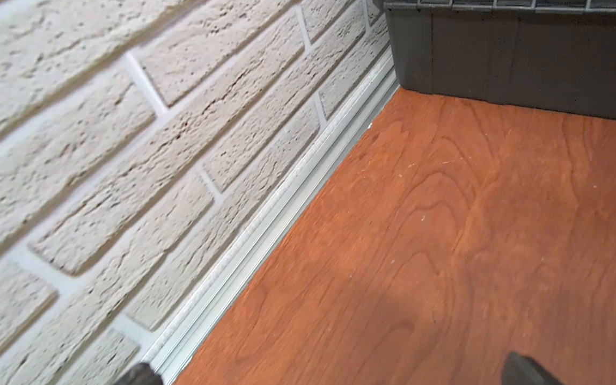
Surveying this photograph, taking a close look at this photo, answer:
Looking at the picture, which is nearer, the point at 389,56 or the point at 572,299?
the point at 572,299

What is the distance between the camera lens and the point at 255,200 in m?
0.38

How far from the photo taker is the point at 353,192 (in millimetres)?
321

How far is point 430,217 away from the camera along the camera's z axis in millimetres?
285

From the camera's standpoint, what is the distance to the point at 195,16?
0.26 m

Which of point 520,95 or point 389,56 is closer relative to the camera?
point 520,95

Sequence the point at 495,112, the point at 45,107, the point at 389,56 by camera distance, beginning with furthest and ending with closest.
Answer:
the point at 389,56
the point at 495,112
the point at 45,107

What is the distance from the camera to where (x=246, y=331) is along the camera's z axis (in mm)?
276

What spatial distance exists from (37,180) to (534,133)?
1.198 feet

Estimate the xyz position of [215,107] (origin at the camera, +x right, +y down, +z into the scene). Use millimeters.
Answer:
(-74, -66, 299)

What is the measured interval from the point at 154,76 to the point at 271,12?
117 mm

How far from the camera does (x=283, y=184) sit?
40.3 centimetres

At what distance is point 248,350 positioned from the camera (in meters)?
0.27

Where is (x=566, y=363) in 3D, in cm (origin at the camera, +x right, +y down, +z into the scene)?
(15.0, 9.2, 20.3)

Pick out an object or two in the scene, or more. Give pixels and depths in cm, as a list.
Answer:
- worktop [552,252]: 24.0 cm

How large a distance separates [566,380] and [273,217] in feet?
0.90

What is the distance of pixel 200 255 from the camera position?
344mm

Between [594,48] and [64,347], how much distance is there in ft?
1.41
